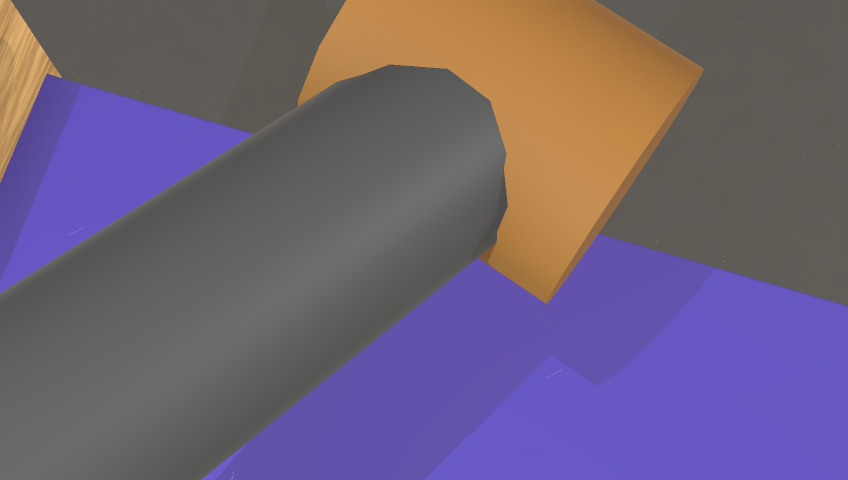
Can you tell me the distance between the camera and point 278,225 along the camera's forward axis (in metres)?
0.355

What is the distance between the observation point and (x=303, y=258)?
0.355 meters

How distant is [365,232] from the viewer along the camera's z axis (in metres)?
0.367

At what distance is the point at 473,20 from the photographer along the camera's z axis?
1.330ft

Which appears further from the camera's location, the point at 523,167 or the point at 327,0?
the point at 327,0

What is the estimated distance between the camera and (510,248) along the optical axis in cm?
41.8

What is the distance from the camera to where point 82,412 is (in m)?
0.314

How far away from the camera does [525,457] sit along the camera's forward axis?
0.887 metres

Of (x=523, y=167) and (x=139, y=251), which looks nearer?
(x=139, y=251)

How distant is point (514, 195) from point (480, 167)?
0.018 meters

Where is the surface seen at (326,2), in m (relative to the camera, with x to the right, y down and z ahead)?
(-0.136, -0.331, 1.660)

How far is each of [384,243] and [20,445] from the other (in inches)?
4.86

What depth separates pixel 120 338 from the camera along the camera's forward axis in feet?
1.065

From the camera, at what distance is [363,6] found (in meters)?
0.408

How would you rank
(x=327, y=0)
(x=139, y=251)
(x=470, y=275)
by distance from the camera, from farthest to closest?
(x=327, y=0), (x=470, y=275), (x=139, y=251)

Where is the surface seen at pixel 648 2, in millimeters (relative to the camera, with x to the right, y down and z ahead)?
(315, -333, 1670)

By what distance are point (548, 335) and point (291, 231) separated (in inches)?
22.79

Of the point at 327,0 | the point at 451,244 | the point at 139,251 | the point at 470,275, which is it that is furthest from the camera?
the point at 327,0

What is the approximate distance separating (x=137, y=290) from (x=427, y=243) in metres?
0.097

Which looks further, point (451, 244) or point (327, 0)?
point (327, 0)

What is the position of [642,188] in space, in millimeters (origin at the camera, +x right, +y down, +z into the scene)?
(292, -69, 1592)

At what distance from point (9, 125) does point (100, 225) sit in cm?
10.4

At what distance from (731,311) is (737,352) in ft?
0.106
